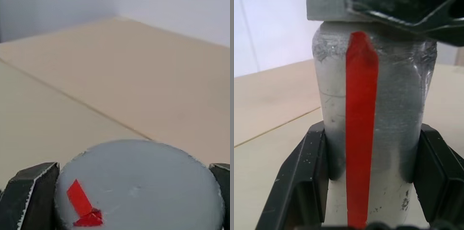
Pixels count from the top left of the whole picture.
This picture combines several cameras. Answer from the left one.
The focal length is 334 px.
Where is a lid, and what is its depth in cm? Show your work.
Location: (139, 206)
Endpoints: (56, 215), (222, 206)
Size in the image = √((222 − 56)² + (215 − 206)²) = 166 px
Real size ≈ 4.3 cm
Depth = focal length × real size / size in the image = 334 × 4.3 / 166 = 8.7 cm
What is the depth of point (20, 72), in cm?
57.8
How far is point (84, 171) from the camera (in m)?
0.09
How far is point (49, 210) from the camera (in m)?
0.08
